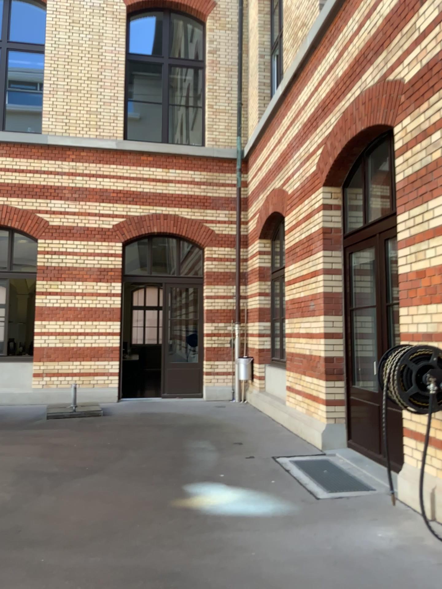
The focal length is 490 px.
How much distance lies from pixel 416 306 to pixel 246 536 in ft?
7.16

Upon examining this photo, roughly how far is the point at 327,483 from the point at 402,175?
2731mm

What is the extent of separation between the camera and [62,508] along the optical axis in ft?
12.4

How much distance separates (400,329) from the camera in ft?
13.6

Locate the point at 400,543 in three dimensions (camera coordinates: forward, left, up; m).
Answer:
(3.10, -1.13, -1.59)

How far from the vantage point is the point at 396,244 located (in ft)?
13.7

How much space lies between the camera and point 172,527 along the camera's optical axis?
11.2 feet

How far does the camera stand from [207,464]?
490 centimetres

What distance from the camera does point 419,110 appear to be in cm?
384

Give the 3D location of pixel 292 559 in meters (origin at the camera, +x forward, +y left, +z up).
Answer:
(2.93, -0.42, -1.60)

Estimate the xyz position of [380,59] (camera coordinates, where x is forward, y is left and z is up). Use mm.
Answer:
(4555, -1473, 2174)

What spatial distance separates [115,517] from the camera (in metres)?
3.61

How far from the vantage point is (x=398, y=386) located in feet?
10.7

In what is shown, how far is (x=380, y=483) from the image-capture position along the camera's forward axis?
14.1 feet
